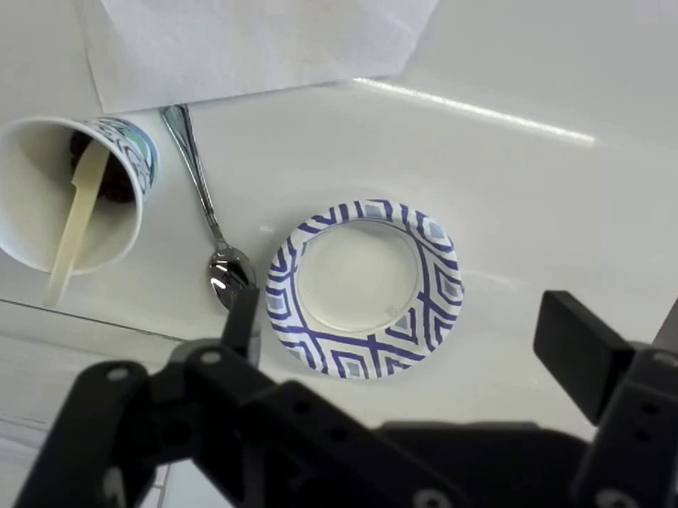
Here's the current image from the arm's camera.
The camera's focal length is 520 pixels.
Width-wise, the plate near (363,290) comes in at fifteen centimetres.
Relative to the camera, the white paper cup near (21,188) sits at a depth of thirty-one centimetres.
The distance separating the plate near (363,290) and the white paper cup near (21,188) is roughly twenty-six centimetres.
